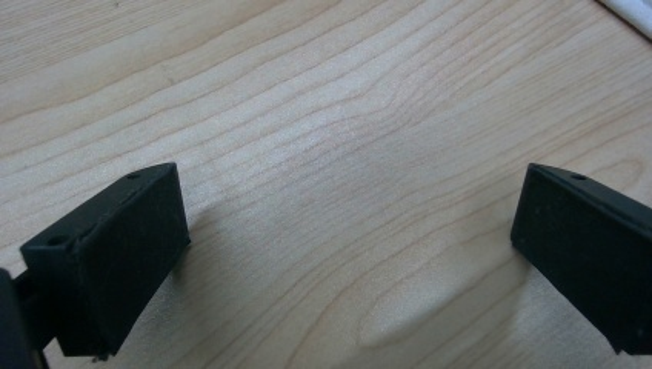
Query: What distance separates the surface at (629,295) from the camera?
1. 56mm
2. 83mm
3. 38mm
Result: 1. 56mm
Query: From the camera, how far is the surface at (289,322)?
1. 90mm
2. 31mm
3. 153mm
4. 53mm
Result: 1. 90mm
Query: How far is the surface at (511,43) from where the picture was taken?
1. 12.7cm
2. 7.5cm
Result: 1. 12.7cm
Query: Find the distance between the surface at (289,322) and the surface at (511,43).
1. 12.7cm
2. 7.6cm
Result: 1. 12.7cm
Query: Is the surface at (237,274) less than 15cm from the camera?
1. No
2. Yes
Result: 2. Yes
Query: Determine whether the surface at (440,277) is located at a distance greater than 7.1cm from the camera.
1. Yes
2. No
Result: 1. Yes
